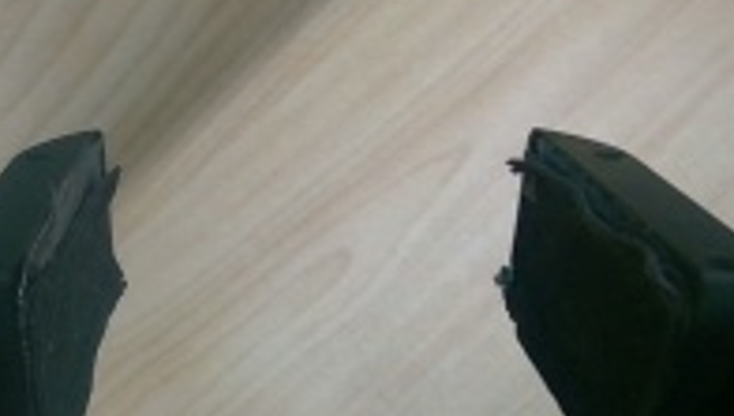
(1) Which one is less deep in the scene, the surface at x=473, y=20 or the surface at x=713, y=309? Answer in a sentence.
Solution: The closer one is the surface at x=713, y=309.
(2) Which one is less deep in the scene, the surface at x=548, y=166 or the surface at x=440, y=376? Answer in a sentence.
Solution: The closer one is the surface at x=548, y=166.
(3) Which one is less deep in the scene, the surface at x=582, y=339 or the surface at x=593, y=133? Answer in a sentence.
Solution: The closer one is the surface at x=582, y=339.
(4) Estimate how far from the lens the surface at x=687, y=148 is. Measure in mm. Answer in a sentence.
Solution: The camera is 272 millimetres from the surface at x=687, y=148.
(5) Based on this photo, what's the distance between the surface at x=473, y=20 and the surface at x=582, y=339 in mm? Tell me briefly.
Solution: Close to 174 millimetres.
